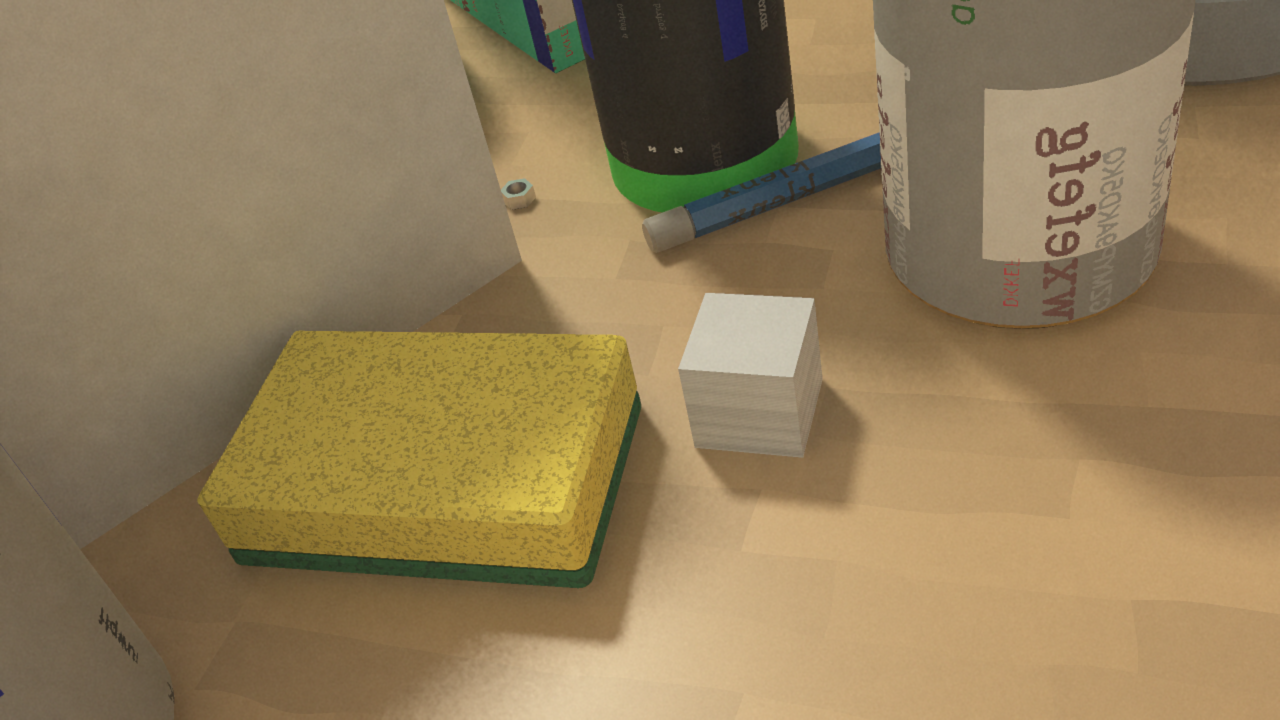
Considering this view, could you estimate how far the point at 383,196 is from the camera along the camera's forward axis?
350 millimetres

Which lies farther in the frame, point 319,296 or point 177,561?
point 319,296

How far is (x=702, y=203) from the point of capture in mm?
383

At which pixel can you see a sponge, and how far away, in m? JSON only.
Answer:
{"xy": [431, 456], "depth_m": 0.301}

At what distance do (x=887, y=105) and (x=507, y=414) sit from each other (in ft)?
0.40

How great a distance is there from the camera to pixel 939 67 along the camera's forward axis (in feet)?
0.95

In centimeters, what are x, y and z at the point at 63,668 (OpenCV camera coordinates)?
(-11.2, 6.0, 24.6)

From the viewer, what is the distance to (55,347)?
0.31 meters

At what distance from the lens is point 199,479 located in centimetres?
34.8

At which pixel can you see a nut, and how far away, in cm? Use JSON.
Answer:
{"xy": [518, 194], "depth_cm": 41.3}

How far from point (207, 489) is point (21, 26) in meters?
0.11

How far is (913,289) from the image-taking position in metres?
0.34

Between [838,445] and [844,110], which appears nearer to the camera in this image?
[838,445]

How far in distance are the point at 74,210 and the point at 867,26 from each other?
285 mm

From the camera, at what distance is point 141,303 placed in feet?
1.04

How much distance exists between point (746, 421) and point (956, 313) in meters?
0.07

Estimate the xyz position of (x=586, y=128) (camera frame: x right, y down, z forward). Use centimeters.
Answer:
(-1.9, -8.1, 44.4)

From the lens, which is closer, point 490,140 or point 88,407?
point 88,407

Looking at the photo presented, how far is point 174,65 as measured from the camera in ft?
0.97
